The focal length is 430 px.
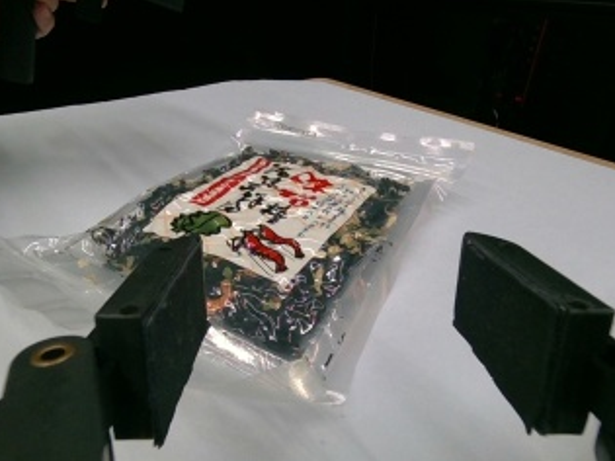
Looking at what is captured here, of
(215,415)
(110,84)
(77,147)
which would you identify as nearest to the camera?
(215,415)

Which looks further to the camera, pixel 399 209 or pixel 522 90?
pixel 522 90

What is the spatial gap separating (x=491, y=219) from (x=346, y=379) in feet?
0.567

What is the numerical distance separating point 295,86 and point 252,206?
0.358 meters

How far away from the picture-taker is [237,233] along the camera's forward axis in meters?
0.236

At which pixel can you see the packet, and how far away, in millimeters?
(264, 227), 241 millimeters

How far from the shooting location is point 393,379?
17.5cm

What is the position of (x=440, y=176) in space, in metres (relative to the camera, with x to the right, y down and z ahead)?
(0.098, -0.040, 0.317)

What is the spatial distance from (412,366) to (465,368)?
22 mm

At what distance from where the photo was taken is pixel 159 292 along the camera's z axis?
72 millimetres

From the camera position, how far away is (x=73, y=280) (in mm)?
215

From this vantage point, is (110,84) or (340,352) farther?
(110,84)

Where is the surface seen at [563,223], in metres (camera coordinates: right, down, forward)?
(0.171, -0.005, 0.288)

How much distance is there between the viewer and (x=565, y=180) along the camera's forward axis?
13.62 inches

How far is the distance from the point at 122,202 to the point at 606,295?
11.81 inches

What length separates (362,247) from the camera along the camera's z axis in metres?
0.231

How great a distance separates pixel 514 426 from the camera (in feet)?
0.520

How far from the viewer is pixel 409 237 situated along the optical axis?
0.877 feet
